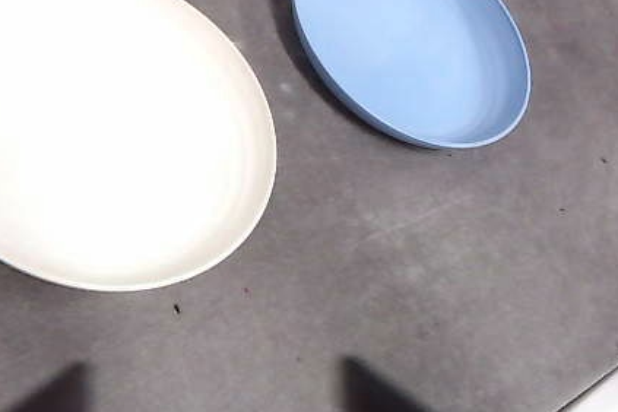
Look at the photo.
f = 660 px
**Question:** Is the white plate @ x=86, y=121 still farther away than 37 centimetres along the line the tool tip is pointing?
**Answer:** No.

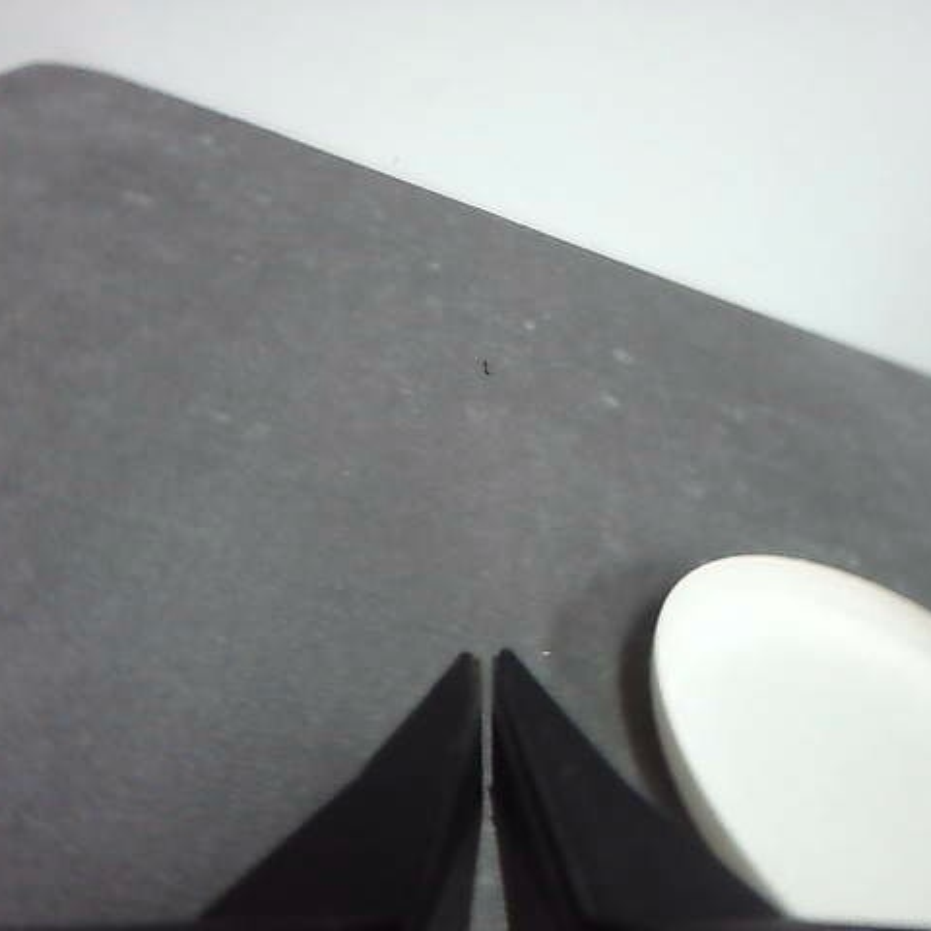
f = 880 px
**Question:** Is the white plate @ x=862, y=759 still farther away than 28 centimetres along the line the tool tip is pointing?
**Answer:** No.

